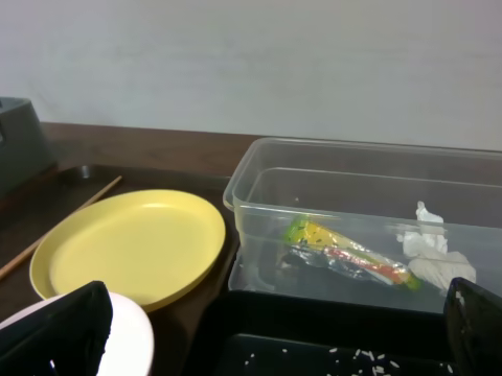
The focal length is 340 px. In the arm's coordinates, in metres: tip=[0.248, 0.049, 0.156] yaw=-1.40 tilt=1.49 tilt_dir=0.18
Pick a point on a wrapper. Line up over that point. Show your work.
Wrapper: pixel (347, 251)
Going straight down, the gripper lands: below the image
Error right in the image ≈ 0.059 m
Error up in the image ≈ 0.153 m
Image right, in the arm's axes = (cos(yaw), sin(yaw)) = (cos(-1.40), sin(-1.40)) = (0.170, -0.985)
Image up, in the arm's axes = (-sin(yaw), cos(yaw)) = (0.985, 0.170)
Move = error right · image right + error up · image up = 0.059 · (0.170, -0.985) + 0.153 · (0.985, 0.170) = (0.161, -0.032) m
New position = tip + move = (0.248, 0.049) + (0.161, -0.032) = (0.409, 0.017) m
Length of the move = √(0.161² + (-0.032)²) = 0.164 m
Lined up before the move (within 0.02 m)? 0.164 ≥ 0.02, so no
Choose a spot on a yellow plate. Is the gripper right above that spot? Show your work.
Yellow plate: pixel (133, 245)
Going straight down, the gripper lands: below the image
Error right in the image ≈ -0.153 m
Error up in the image ≈ 0.215 m
Image right, in the arm's axes = (cos(yaw), sin(yaw)) = (cos(-1.40), sin(-1.40)) = (0.170, -0.985)
Image up, in the arm's axes = (-sin(yaw), cos(yaw)) = (0.985, 0.170)
Move = error right · image right + error up · image up = -0.153 · (0.170, -0.985) + 0.215 · (0.985, 0.170) = (0.186, 0.187) m
New position = tip + move = (0.248, 0.049) + (0.186, 0.187) = (0.434, 0.236) m
Length of the move = √(0.186² + 0.187²) = 0.264 m
Lined up (within 0.02 m)? 0.264 ≥ 0.02, so no
